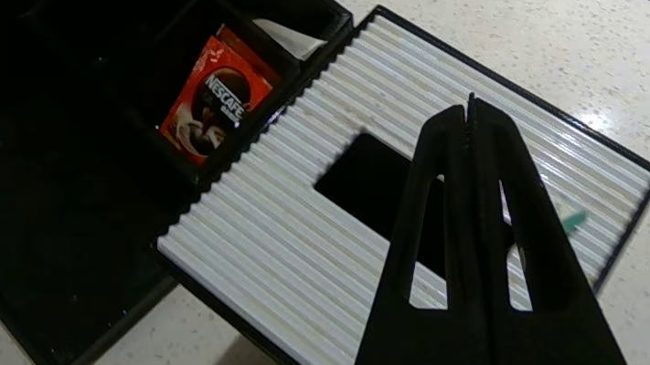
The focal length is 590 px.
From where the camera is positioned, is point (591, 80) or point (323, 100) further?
point (591, 80)

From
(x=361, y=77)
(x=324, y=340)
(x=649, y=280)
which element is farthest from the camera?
(x=649, y=280)

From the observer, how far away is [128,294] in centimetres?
34.2

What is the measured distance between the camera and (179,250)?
209 mm

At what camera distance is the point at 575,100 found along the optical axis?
38.7 cm

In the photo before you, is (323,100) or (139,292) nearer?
(323,100)

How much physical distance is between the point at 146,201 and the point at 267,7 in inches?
5.20

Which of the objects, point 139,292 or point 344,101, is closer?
point 344,101

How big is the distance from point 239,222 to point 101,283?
0.17m

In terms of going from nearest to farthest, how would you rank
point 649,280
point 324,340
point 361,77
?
1. point 324,340
2. point 361,77
3. point 649,280

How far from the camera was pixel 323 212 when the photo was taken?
0.21 meters

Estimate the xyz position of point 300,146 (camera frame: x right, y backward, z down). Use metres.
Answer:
(-0.008, -0.221, -0.013)

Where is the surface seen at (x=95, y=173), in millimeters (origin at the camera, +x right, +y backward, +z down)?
(-133, -377, -6)

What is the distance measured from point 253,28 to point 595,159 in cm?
19.8

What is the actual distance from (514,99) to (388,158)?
54 mm

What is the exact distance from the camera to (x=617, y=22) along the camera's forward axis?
410mm

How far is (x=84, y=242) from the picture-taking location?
0.36 m

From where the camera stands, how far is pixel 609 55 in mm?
399

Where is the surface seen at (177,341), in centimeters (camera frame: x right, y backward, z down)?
(-7.9, -35.1, 8.8)

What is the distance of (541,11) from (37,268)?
36.9 cm

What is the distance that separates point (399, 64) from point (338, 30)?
7.3 centimetres

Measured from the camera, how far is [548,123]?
0.695 ft

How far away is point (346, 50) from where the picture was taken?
23.8 cm
